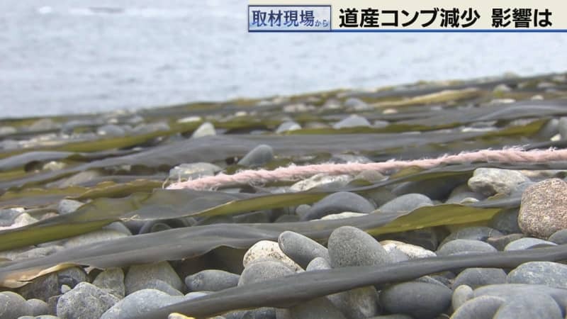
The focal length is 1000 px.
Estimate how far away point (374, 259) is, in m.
1.03
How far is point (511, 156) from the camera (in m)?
1.43
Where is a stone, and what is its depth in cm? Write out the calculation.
Pixel: (339, 205)
Edge pixels: (301, 216), (368, 200)
Size in pixels = sqrt((368 - 301)^2 + (216 - 200)^2) = 69 px
Actual size ≈ 9.0 cm
Distance from the camera = focal length * actual size / size in pixels = 1000 * 9.0 / 69 = 130.4 cm
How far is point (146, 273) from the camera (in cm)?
114.8
